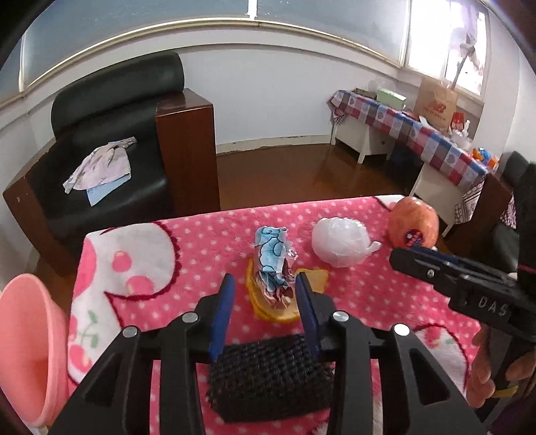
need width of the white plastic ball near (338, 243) 5.9 centimeters
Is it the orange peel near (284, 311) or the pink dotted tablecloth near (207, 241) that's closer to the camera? the orange peel
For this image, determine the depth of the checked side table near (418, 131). 88.2 centimeters
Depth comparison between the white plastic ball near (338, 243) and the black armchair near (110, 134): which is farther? the black armchair
